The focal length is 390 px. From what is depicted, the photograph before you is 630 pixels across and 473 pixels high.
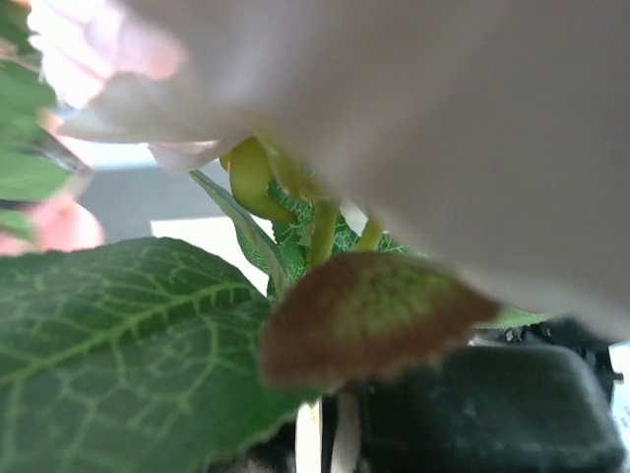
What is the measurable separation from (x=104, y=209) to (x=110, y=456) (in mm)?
718

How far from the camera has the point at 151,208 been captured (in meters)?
0.69

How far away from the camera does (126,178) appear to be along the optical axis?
709 mm

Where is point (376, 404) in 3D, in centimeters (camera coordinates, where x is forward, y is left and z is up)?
(3.3, -0.5, -1.4)

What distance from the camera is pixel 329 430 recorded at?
0.191 ft

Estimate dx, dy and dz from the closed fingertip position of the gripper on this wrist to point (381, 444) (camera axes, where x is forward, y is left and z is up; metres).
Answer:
(-0.118, -0.009, 0.001)

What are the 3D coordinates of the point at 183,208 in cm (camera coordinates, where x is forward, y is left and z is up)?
(71.1, 24.4, 5.6)

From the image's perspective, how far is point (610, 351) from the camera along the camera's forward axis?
42.7 cm

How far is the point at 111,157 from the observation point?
0.73 meters

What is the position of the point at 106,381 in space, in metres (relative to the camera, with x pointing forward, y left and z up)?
(0.033, 0.018, -0.012)

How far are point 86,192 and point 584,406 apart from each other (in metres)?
0.76

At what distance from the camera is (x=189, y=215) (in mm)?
706

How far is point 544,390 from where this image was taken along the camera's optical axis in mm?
32

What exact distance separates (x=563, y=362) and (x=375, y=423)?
1.8cm

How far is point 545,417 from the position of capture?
3.1cm

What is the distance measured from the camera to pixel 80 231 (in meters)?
0.59

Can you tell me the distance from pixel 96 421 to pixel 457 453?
0.093 feet

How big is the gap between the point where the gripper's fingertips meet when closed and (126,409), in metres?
0.12

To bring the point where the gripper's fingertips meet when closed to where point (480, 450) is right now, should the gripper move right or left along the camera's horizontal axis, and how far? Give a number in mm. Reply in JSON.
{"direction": "right", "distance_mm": 16}

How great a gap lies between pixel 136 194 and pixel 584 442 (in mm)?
756
